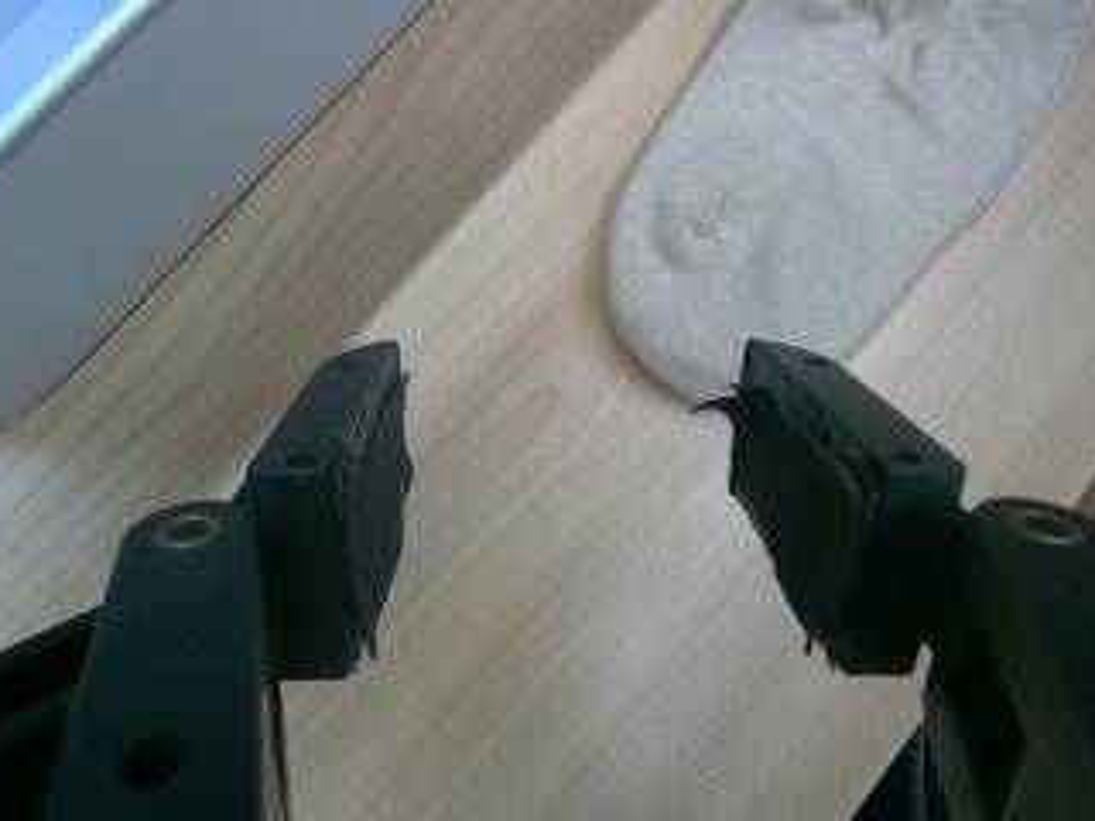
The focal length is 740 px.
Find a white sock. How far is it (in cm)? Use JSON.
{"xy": [836, 152], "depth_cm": 20.3}
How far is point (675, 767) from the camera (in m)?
0.178
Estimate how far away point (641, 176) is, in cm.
19.4
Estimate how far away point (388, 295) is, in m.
0.187
